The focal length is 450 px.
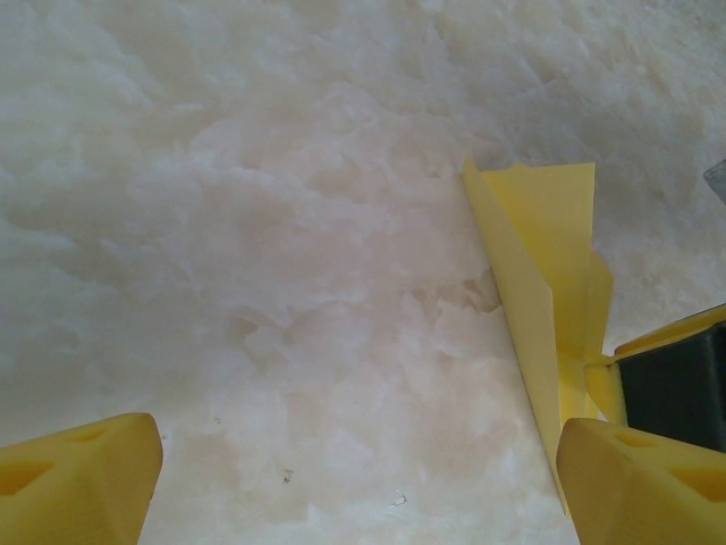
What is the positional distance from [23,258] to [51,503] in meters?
0.14

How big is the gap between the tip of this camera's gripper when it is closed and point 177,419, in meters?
0.11

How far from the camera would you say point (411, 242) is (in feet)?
0.82

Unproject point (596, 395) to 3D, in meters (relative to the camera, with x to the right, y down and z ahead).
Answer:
(0.112, 0.056, 0.207)

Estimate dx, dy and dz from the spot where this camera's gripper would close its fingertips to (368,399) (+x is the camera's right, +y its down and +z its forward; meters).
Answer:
(0.005, 0.025, 0.121)

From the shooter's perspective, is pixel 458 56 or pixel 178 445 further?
pixel 458 56

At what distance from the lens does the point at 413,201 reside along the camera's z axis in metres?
0.26

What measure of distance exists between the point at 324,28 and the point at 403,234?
130 mm

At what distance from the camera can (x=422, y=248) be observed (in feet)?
0.82

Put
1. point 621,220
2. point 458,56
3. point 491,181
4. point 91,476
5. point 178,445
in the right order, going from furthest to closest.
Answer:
point 621,220, point 458,56, point 491,181, point 178,445, point 91,476

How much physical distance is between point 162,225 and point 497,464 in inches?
8.13

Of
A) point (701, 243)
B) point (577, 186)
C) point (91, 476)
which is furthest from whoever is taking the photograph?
point (701, 243)

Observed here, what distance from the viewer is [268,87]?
0.767 feet

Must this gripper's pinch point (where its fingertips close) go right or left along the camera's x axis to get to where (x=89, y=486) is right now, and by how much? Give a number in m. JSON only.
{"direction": "left", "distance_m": 0.044}

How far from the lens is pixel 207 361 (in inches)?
7.39

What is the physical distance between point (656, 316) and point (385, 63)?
268mm

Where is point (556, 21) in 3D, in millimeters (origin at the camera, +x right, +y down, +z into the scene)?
(168, -214, 370)

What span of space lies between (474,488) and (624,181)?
0.27 m

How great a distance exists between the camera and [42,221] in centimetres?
17.4

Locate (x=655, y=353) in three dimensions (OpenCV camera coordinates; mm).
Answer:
(117, 30, 172)

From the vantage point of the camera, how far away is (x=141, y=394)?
0.17 m

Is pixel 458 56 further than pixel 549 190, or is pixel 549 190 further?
pixel 458 56

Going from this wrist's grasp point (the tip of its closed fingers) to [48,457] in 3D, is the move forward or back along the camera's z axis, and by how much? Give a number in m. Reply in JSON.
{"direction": "back", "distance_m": 0.022}

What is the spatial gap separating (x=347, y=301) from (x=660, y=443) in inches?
6.21

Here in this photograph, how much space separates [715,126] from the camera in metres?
0.45

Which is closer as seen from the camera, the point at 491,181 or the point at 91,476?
the point at 91,476

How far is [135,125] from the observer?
0.20 m
